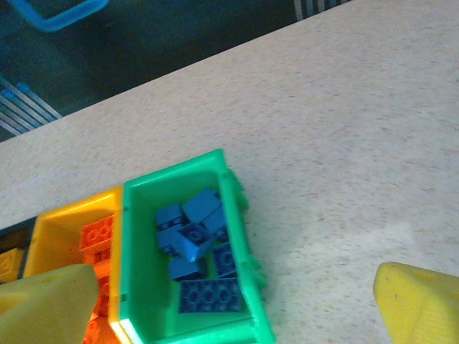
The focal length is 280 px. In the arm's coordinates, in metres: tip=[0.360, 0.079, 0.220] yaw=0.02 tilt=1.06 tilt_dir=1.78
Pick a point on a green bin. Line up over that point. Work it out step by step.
Green bin: pixel (140, 272)
Where the gripper would land: (306, 325)
Gap right in the picture ≈ -0.142 m
Gap up in the picture ≈ 0.045 m
Picture right, in the arm's axes = (cos(yaw), sin(yaw)) = (cos(0.02), sin(0.02)) = (1.000, 0.020)
Picture up, in the arm's axes = (-sin(yaw), cos(yaw)) = (-0.020, 1.000)
Move = gap right * picture right + gap up * picture up = -0.142 * (1.000, 0.020) + 0.045 * (-0.020, 1.000) = (-0.143, 0.042) m
Target = tip + move = (0.360, 0.079) + (-0.143, 0.042) = (0.217, 0.121) m
Length of the move = sqrt((-0.143)^2 + 0.042^2) = 0.149 m
Lined up before the move (within 0.02 m)? 0.149 >= 0.02, so no
